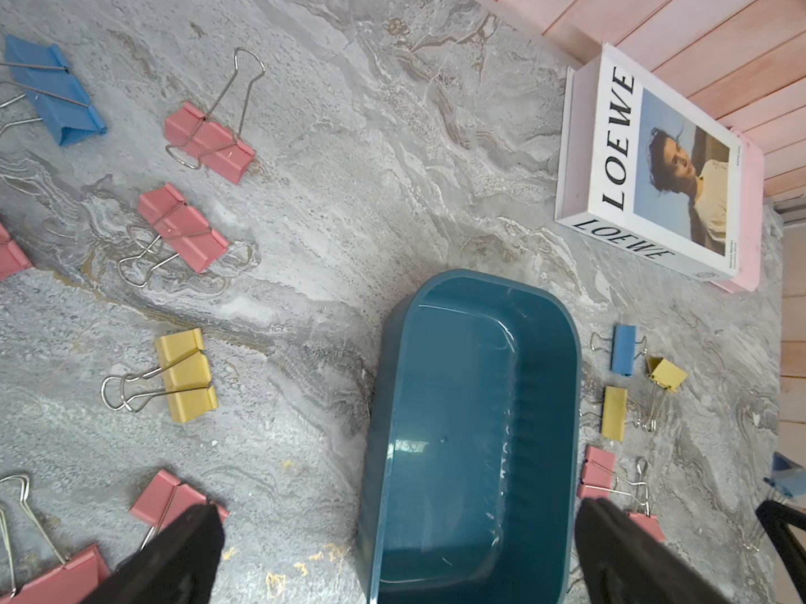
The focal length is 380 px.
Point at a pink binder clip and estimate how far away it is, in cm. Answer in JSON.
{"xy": [196, 134], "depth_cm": 24.0}
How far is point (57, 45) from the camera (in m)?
0.223
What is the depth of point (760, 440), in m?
0.540
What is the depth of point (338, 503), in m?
0.279
